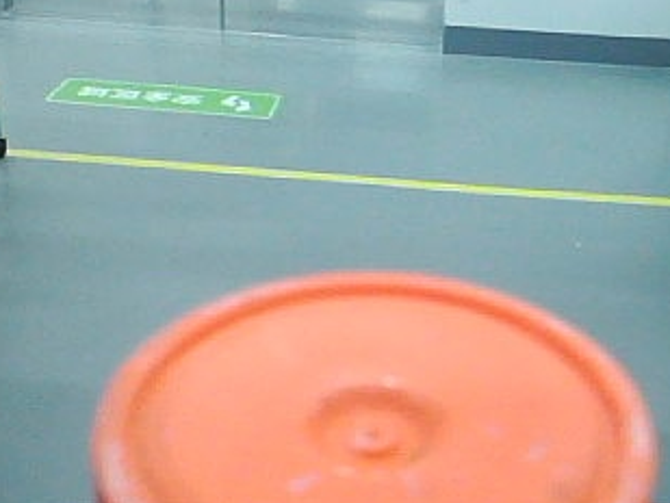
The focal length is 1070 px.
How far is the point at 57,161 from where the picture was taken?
3172mm

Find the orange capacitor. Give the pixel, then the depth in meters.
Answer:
(374, 475), 0.077 meters

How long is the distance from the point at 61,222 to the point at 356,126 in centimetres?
114.2

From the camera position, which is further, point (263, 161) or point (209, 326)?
point (263, 161)

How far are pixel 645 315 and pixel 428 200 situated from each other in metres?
0.776

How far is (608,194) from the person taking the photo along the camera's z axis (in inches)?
120.72

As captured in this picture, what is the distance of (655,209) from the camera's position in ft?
9.716

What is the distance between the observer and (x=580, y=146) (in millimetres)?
3436

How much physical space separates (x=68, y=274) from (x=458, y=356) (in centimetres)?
247.3

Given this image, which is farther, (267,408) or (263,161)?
(263,161)

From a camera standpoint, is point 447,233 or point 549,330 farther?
point 447,233

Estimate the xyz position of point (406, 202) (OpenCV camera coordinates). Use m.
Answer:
(0.196, -0.133, 2.948)

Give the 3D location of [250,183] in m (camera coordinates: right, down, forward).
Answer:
(-0.237, -0.191, 3.038)

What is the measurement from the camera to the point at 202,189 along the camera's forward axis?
2976 mm

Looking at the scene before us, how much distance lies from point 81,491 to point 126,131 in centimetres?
185.2

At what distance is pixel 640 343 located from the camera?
7.481 ft

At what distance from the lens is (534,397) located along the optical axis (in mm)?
84

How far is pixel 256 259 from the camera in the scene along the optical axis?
257.9cm
